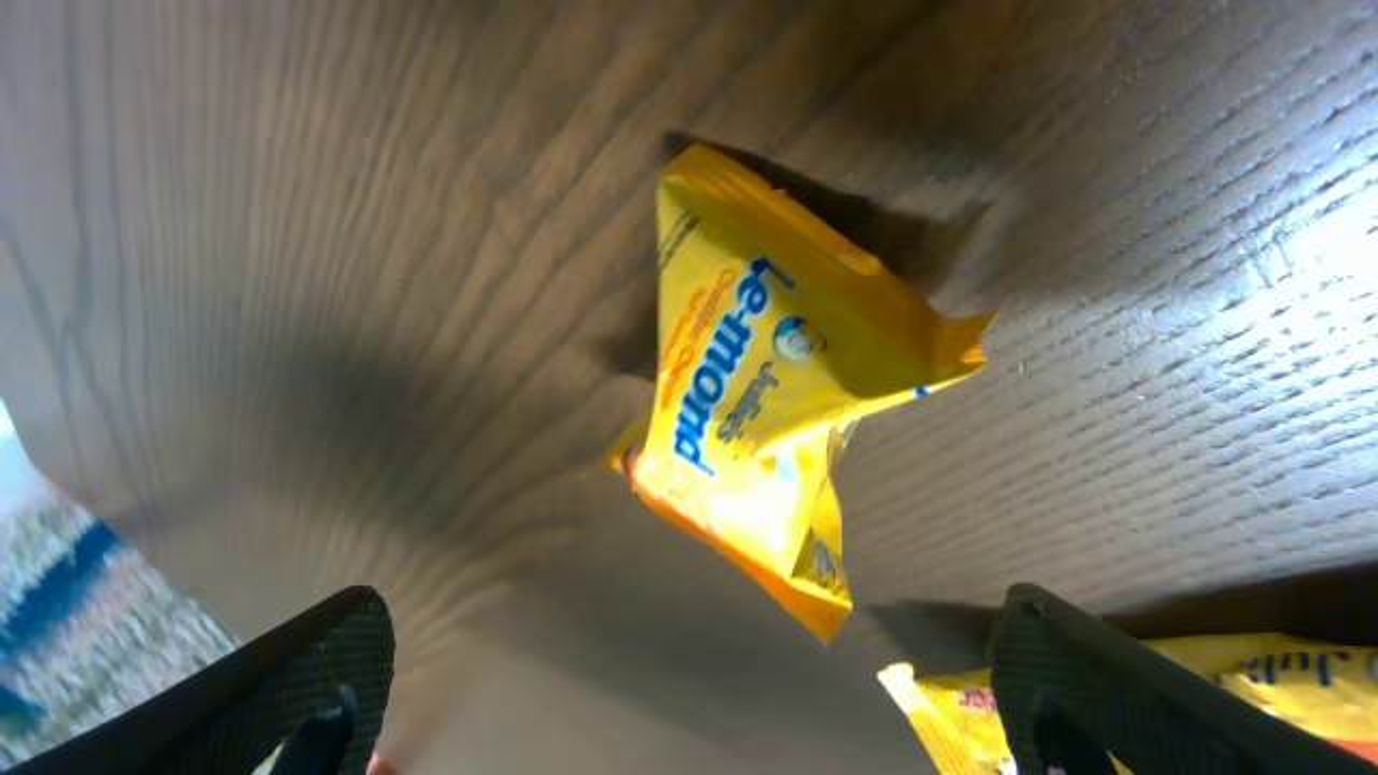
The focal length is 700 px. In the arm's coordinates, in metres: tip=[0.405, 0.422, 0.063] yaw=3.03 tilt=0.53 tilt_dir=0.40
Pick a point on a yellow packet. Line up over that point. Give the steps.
Yellow packet: at (806, 343)
Spot straight below the gripper: (764, 496)
Error right in the image ≈ -0.001 m
Error up in the image ≈ 0.023 m
Image right, in the arm's axes = (cos(yaw), sin(yaw)) = (cos(3.03), sin(3.03)) = (-0.994, 0.111)
Image up, in the arm's axes = (-sin(yaw), cos(yaw)) = (-0.111, -0.994)
Move = error right × image right + error up × image up = -0.001 × (-0.994, 0.111) + 0.023 × (-0.111, -0.994) = (-0.002, -0.023) m
Target = tip + move = (0.405, 0.422) + (-0.002, -0.023) = (0.403, 0.399) m
Length of the move = √((-0.002)² + (-0.023)²) = 0.023 m
Lined up before the move (within 0.02 m)? 0.023 ≥ 0.02, so no
